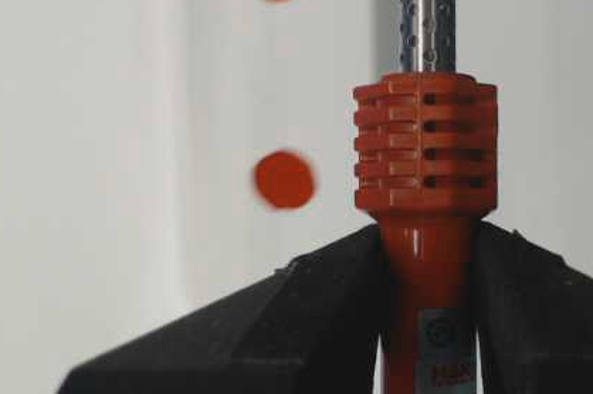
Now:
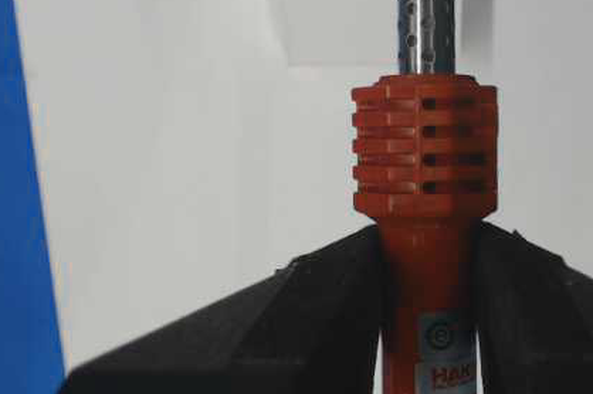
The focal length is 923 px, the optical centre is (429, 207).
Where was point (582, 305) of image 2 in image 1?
on the gripper
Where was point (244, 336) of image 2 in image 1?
on the gripper
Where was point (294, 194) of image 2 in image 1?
out of view
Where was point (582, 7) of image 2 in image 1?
hidden
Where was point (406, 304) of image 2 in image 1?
moved
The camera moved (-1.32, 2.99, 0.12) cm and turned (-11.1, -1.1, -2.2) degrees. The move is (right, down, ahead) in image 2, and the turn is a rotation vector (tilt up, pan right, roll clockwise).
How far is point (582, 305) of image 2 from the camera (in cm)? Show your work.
Same point in image 1: it moves with the camera, so can't triangulate
Depth by eye ≈ 10.2 cm
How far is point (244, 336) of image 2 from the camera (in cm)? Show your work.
Same point in image 1: it moves with the camera, so can't triangulate
Depth by eye ≈ 9.3 cm
